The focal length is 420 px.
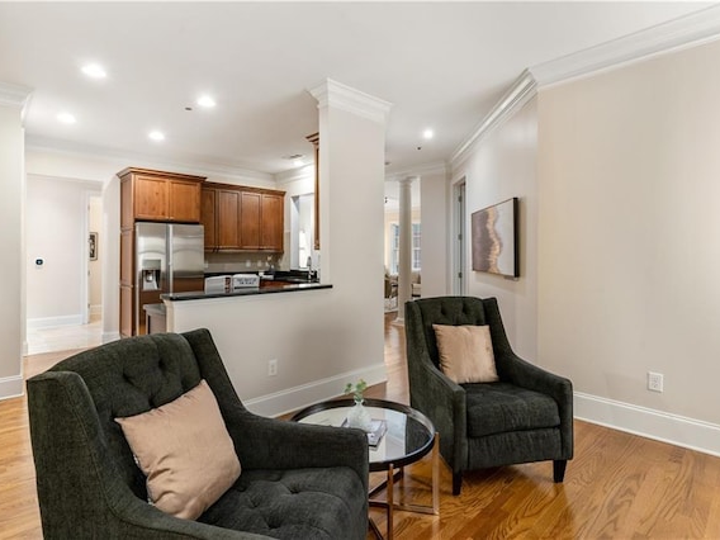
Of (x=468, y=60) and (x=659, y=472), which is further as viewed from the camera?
(x=468, y=60)

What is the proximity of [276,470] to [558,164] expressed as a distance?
301 cm

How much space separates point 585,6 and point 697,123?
1053 millimetres

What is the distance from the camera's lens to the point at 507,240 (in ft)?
13.0

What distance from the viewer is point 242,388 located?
3103mm

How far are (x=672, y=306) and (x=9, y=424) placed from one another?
479 cm

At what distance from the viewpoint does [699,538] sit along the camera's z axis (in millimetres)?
1905

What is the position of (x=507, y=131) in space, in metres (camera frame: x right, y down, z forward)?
(1.44, -1.35, 4.13)

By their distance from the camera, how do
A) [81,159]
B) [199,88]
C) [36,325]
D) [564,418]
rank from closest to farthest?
[564,418] < [199,88] < [81,159] < [36,325]

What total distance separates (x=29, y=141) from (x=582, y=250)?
20.1 ft

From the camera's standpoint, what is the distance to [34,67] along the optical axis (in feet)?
10.4

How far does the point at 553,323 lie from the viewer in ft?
11.0

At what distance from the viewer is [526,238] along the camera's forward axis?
145 inches

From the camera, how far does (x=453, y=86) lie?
144 inches

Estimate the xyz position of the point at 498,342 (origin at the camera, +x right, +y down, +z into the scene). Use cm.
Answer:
(93, 49, 285)

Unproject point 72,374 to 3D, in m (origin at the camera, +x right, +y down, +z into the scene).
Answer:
(-0.78, 0.28, 1.12)

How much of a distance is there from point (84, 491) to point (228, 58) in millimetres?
2931

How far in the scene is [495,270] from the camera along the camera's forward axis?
14.4ft

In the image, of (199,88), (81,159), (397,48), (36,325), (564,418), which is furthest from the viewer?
(36,325)

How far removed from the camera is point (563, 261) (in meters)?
3.31

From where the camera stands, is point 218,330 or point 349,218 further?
point 349,218

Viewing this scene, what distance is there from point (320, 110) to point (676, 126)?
8.53 feet

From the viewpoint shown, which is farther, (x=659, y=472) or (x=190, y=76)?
(x=190, y=76)
